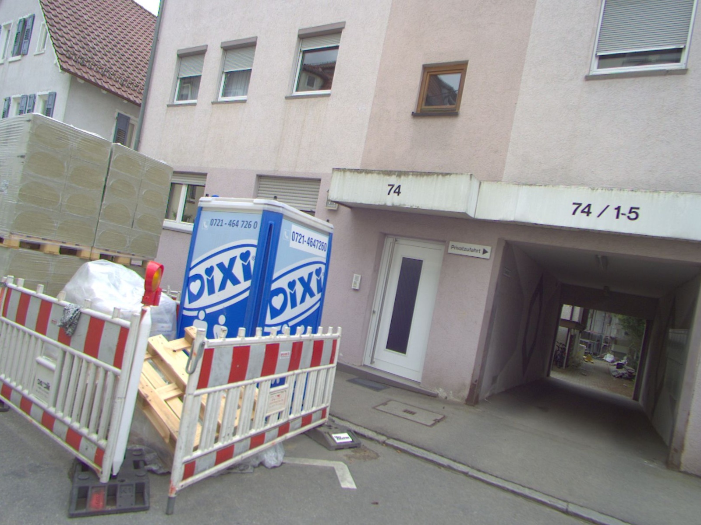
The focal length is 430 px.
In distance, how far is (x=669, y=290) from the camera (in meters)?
9.76

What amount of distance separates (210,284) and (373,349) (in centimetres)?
346

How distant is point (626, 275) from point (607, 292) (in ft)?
16.4

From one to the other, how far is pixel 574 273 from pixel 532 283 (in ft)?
5.88

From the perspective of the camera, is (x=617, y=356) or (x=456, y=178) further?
(x=617, y=356)

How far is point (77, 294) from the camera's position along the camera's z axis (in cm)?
418

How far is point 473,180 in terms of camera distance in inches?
225

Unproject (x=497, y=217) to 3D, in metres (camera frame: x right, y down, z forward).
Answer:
(2.00, -0.59, 5.87)

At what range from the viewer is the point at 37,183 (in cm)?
450

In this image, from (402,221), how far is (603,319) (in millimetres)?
36770

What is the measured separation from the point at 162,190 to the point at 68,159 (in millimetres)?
1138

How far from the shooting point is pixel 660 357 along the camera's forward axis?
9.49 metres

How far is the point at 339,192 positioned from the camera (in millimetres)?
6794

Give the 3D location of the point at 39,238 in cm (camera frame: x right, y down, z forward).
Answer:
(-328, -24, 458)

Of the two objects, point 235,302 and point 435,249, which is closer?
point 235,302

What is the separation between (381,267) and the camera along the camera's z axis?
23.7 ft

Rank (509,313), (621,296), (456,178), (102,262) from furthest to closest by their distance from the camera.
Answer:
(621,296)
(509,313)
(456,178)
(102,262)

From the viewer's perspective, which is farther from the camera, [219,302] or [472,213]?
[472,213]

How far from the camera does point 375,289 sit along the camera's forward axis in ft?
23.6

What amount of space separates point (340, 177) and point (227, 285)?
3078 mm

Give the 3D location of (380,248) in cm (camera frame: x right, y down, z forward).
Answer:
(51, -22, 714)

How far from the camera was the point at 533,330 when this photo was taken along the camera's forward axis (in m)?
9.95

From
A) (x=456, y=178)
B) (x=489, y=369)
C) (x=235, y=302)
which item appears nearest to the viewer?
(x=235, y=302)
